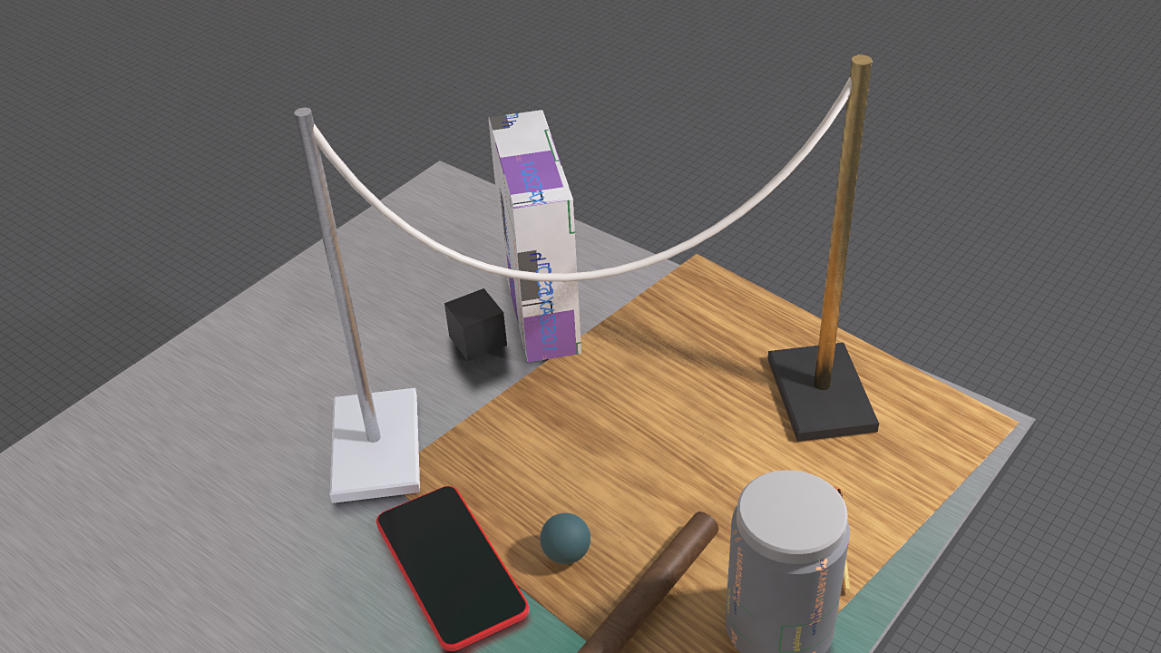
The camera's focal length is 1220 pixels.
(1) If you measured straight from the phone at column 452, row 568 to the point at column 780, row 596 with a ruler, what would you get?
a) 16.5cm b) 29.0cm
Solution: b)
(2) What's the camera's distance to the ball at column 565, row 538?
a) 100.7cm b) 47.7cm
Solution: a)
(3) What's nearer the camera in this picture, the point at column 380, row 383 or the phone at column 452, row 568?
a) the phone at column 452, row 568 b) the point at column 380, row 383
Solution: a)
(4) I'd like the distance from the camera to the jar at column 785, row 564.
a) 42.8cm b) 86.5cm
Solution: b)
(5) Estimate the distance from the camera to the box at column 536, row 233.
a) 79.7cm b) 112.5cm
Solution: b)
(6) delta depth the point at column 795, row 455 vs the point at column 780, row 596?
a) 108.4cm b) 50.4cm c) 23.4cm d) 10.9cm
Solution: c)
